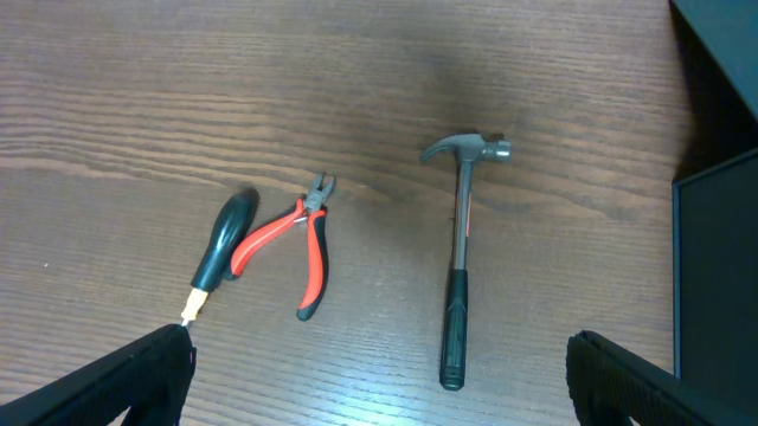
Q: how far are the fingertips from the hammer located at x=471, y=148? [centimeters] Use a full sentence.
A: The Euclidean distance from the gripper fingertips to the hammer located at x=471, y=148 is 22.2 centimeters.
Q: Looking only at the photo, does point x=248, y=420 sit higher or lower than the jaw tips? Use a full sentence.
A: Point x=248, y=420 is lower in the photo.
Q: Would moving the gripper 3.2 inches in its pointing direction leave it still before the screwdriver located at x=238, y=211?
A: yes
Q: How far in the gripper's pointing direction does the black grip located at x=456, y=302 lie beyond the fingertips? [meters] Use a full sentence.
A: Only counting the approach direction, the black grip located at x=456, y=302 is forward of the fingertip plane by 0.145 meters.
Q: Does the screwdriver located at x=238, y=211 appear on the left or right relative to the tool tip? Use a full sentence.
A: To center on the screwdriver located at x=238, y=211, the arm must translate left.
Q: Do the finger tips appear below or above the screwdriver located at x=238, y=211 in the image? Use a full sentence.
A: The finger tips appear below the screwdriver located at x=238, y=211 in the image.
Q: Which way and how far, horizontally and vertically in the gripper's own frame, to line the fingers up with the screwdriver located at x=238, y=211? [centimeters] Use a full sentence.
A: The alignment correction needed for the screwdriver located at x=238, y=211 in the gripper frame is 10.7 centimeters to the left and 5.3 centimeters down.
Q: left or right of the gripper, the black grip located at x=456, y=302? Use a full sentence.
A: Horizontally, the black grip located at x=456, y=302 is offset from the gripper to the right.
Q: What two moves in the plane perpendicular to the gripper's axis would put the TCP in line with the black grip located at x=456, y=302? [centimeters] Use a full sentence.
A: To center the black grip located at x=456, y=302 on the tool axis, the gripper moves 5.3 centimeters to the right and 10.3 centimeters down.
